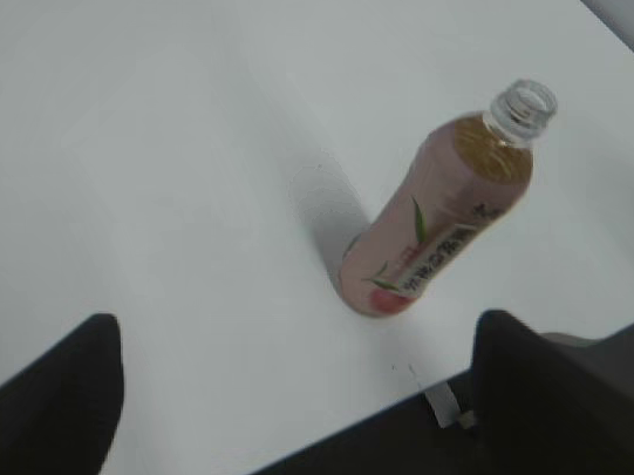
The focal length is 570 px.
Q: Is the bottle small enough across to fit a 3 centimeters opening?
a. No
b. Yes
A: a. No
